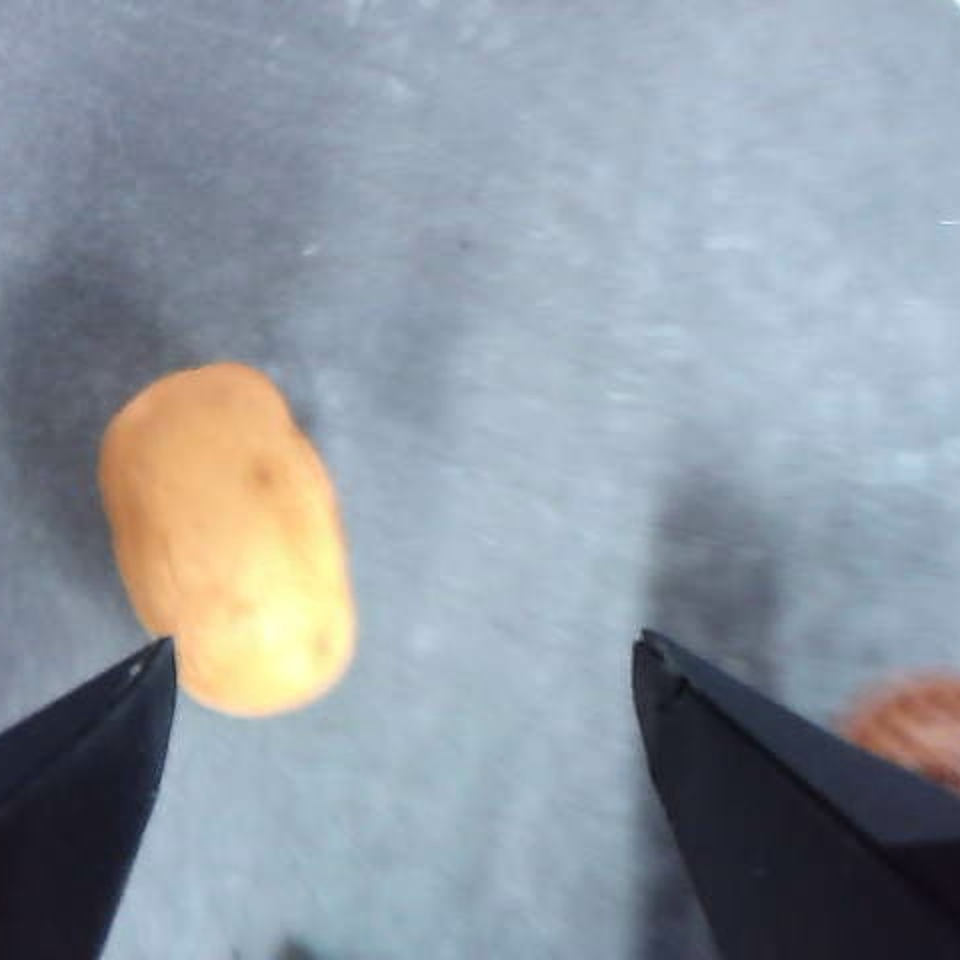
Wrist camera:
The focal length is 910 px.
A gripper closing on the potato located at (221, 509) needs an opening of about six centimetres.
Measured end to end, the potato located at (221, 509) is approximately nine centimetres.
The range from the camera to the potato located at (221, 509) is twenty-two centimetres.
